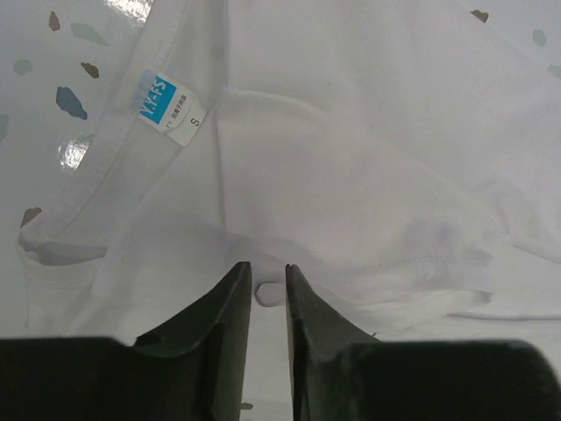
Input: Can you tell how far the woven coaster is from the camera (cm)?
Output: I don't see a woven coaster.
Input: Estimate the distance from the camera to the blue size label. Answer in cm.
Output: 16.1 cm
